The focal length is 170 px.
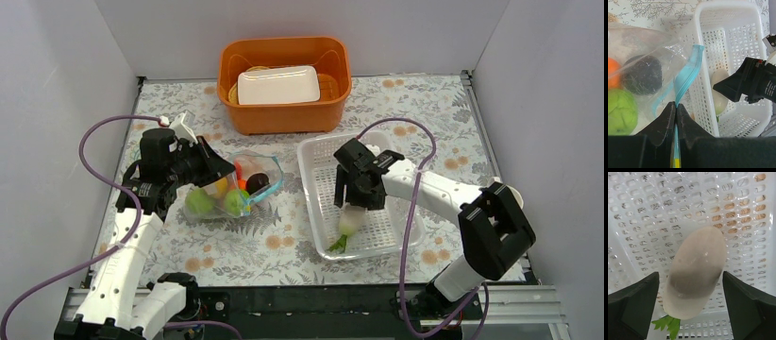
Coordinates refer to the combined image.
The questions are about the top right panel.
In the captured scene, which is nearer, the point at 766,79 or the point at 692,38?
the point at 692,38

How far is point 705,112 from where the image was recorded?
368 mm

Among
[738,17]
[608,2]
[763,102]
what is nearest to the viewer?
[608,2]

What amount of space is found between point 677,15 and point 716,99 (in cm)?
23.0

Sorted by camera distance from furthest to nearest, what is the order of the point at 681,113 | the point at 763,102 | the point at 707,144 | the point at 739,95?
1. the point at 763,102
2. the point at 739,95
3. the point at 681,113
4. the point at 707,144

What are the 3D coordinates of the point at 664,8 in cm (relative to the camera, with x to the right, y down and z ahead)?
(-6.3, -17.4, 39.0)

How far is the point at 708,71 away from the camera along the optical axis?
49.1 cm

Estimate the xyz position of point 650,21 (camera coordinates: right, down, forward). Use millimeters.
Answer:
(-90, -135, 366)

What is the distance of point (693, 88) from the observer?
0.388 m

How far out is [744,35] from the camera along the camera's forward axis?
1.674 ft

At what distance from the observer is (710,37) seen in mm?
495

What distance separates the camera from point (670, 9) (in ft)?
1.320

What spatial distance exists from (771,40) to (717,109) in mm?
210

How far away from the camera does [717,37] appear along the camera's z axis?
1.705 ft

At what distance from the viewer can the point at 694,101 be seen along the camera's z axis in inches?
15.72

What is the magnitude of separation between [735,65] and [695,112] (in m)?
0.228

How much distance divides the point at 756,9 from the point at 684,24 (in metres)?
0.196

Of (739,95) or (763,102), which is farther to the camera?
(763,102)

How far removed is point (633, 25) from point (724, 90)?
0.810ft

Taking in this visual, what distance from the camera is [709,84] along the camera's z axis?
0.341 metres

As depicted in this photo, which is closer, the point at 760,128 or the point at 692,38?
the point at 692,38

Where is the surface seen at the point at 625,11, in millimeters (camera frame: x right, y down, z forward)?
(-131, -143, 327)

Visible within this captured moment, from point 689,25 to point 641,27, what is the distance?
3.97 inches
